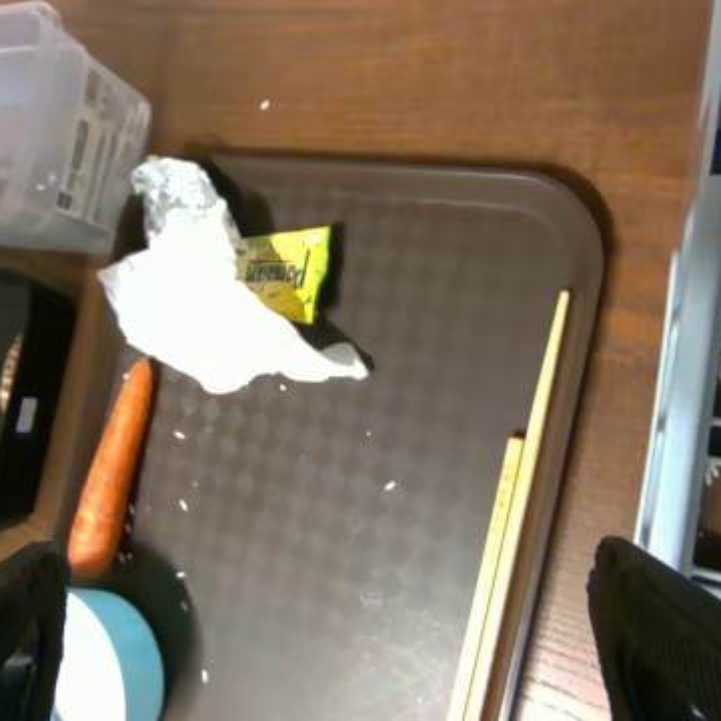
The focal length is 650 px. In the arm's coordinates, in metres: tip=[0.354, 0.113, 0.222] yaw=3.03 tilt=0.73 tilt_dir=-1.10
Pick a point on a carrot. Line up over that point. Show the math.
Carrot: at (107, 491)
Spot straight below the gripper: (562, 508)
Error right in the picture ≈ -0.259 m
Error up in the picture ≈ 0.001 m
Picture right, in the arm's axes = (cos(yaw), sin(yaw)) = (cos(3.03), sin(3.03)) = (-0.994, 0.111)
Picture up, in the arm's axes = (-sin(yaw), cos(yaw)) = (-0.111, -0.994)
Move = error right × picture right + error up × picture up = -0.259 × (-0.994, 0.111) + 0.001 × (-0.111, -0.994) = (0.257, -0.030) m
Target = tip + move = (0.354, 0.113) + (0.257, -0.030) = (0.611, 0.083) m
Length of the move = √(0.257² + (-0.030)²) = 0.259 m
Already lined up (within 0.02 m)? 0.259 ≥ 0.02, so no
